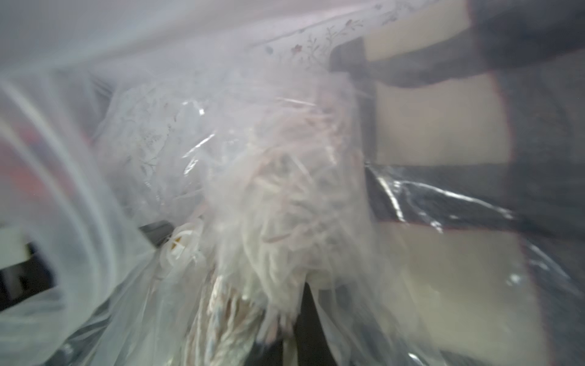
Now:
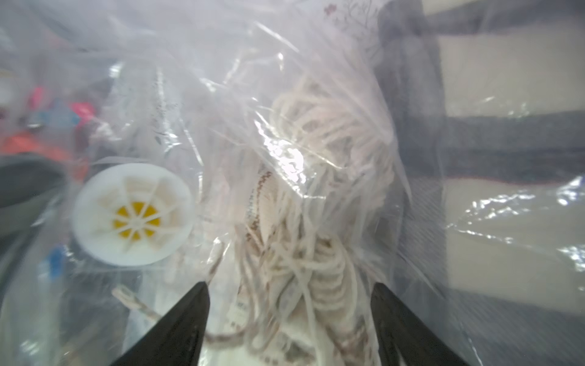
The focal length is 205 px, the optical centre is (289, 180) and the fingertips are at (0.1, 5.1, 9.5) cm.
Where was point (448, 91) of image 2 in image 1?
[380, 139]
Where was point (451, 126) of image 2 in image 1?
[380, 174]
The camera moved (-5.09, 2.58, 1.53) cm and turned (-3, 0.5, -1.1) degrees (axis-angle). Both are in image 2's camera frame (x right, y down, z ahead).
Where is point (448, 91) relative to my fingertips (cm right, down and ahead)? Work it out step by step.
In image 1: (380, 139)
Lens distortion: small
With the camera's turn undone = (380, 139) rotated by (3, -0.5, 1.1) degrees = (380, 130)
Parallax in x = 380 - 448 = -68 px
Pixels from centre = 380 - 289 = 91 px
Depth = (focal length * move right - pixels from centre * move ahead) / parallax = (205 * (-5.09) - 91 * 1.53) / (-68) = (-1043.45 - 139.23) / (-68) = -1182.68 / (-68) = 17.4 cm
Right of the camera ≈ 13.5 cm
Down from the camera ≈ -7.1 cm
From the fingertips = (right, down, depth) - fingertips = (13.5, -7.1, 17.4) - (0.1, 5.1, 9.5) = (13.4, -12.2, 7.9) cm
Between the fingers? no
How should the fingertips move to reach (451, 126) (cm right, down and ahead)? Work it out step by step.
In image 1: (380, 174)
Lens distortion: small
With the camera's turn undone = (380, 174) rotated by (3, -0.5, 1.1) degrees = (378, 165)
Parallax in x = 378 - 451 = -73 px
Pixels from centre = 378 - 289 = 89 px
Depth = (focal length * move right - pixels from centre * move ahead) / parallax = (205 * (-5.09) - 89 * 1.53) / (-73) = (-1043.45 - 136.17) / (-73) = -1179.62 / (-73) = 16.2 cm
Right of the camera ≈ 12.8 cm
Down from the camera ≈ -3.9 cm
From the fingertips = (right, down, depth) - fingertips = (12.8, -3.9, 16.2) - (0.1, 5.1, 9.5) = (12.7, -9.0, 6.7) cm
Between the fingers? no
